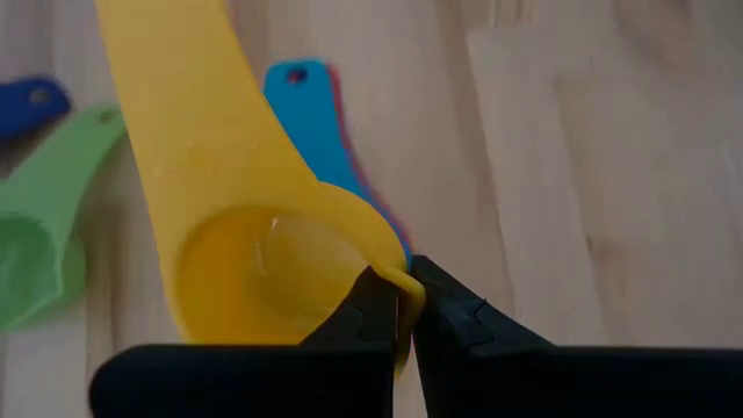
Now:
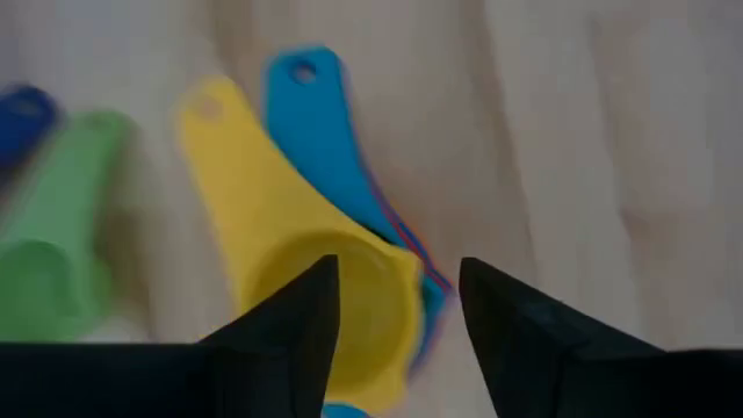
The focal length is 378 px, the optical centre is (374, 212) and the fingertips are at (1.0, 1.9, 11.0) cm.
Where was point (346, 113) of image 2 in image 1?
[338, 116]
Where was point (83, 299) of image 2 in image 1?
[55, 276]
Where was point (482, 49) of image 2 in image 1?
[469, 90]
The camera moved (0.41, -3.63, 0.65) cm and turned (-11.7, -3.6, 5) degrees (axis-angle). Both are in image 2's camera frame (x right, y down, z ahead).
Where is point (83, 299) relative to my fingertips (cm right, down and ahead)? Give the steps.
Match in image 1: (55, 276)
Lens distortion: small
Corrected for the turn = (55, 276) rotated by (11.7, 3.6, -5) degrees = (102, 222)
Parallax in y = 222 - 299 = -77 px
Pixels from centre = 222 - 212 = 10 px
Depth = (focal length * move down - pixels from centre * move ahead) / parallax = (378 * (-3.63) - 10 * 0.65) / (-77) = (-1372.14 - 6.5) / (-77) = -1378.64 / (-77) = 17.9 cm
Right of the camera: about -14.0 cm
Down from the camera: about 4.2 cm
From the fingertips = (right, down, depth) - fingertips = (-14.0, 4.2, 17.9) - (1.0, 1.9, 11.0) = (-15.0, 2.3, 6.9) cm
Between the fingers? no
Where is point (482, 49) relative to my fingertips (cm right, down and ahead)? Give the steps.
Match in image 1: (469, 90)
Lens distortion: small
Corrected for the turn = (469, 90) rotated by (11.7, 3.6, -5) degrees = (489, -16)
Parallax in y = -16 - 49 = -65 px
Pixels from centre = -16 - 212 = -228 px
Depth = (focal length * move down - pixels from centre * move ahead) / parallax = (378 * (-3.63) - (-228) * 0.65) / (-65) = (-1372.14 - (-148.2)) / (-65) = -1223.94 / (-65) = 18.8 cm
Right of the camera = (x - centre x) * depth / focal length = (482 - 374) * 18.8 / 378 = 5.4 cm
Down from the camera = (y - centre y) * depth / focal length = (49 - 212) * 18.8 / 378 = -8.1 cm
From the fingertips = (right, down, depth) - fingertips = (5.4, -8.1, 18.8) - (1.0, 1.9, 11.0) = (4.4, -10.0, 7.8) cm
Between the fingers? no
